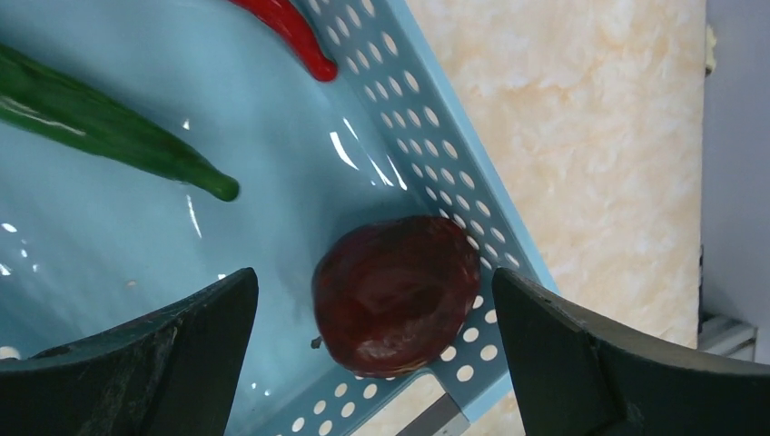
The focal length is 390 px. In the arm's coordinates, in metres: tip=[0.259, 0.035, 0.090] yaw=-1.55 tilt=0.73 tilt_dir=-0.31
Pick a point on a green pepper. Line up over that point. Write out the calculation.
Green pepper: at (52, 104)
Where the gripper would land: (355, 252)
Error right in the picture ≈ -0.118 m
Error up in the picture ≈ 0.063 m
Picture right, in the arm's axes = (cos(yaw), sin(yaw)) = (cos(-1.55), sin(-1.55)) = (0.021, -1.000)
Picture up, in the arm's axes = (-sin(yaw), cos(yaw)) = (1.000, 0.021)
Move = error right × picture right + error up × picture up = -0.118 × (0.021, -1.000) + 0.063 × (1.000, 0.021) = (0.061, 0.119) m
Goal = tip + move = (0.259, 0.035) + (0.061, 0.119) = (0.320, 0.154) m
Length of the move = √(0.061² + 0.119²) = 0.134 m
Lined up already (within 0.02 m)? 0.134 ≥ 0.02, so no
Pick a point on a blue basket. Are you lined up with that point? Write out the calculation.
Blue basket: at (351, 152)
Where the gripper would land: (355, 252)
Error right in the picture ≈ 0.007 m
Error up in the picture ≈ 0.045 m
Picture right, in the arm's axes = (cos(yaw), sin(yaw)) = (cos(-1.55), sin(-1.55)) = (0.021, -1.000)
Picture up, in the arm's axes = (-sin(yaw), cos(yaw)) = (1.000, 0.021)
Move = error right × picture right + error up × picture up = 0.007 × (0.021, -1.000) + 0.045 × (1.000, 0.021) = (0.045, -0.006) m
Goal = tip + move = (0.259, 0.035) + (0.045, -0.006) = (0.304, 0.029) m
Length of the move = √(0.045² + (-0.006)²) = 0.045 m
Lined up (within 0.02 m)? 0.045 ≥ 0.02, so no
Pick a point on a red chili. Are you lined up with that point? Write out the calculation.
Red chili: at (287, 26)
Where the gripper would land: (355, 252)
Error right in the picture ≈ -0.026 m
Error up in the picture ≈ 0.100 m
Picture right, in the arm's axes = (cos(yaw), sin(yaw)) = (cos(-1.55), sin(-1.55)) = (0.021, -1.000)
Picture up, in the arm's axes = (-sin(yaw), cos(yaw)) = (1.000, 0.021)
Move = error right × picture right + error up × picture up = -0.026 × (0.021, -1.000) + 0.100 × (1.000, 0.021) = (0.099, 0.028) m
Goal = tip + move = (0.259, 0.035) + (0.099, 0.028) = (0.358, 0.063) m
Length of the move = √(0.099² + 0.028²) = 0.103 m
Lined up (within 0.02 m)? 0.103 ≥ 0.02, so no
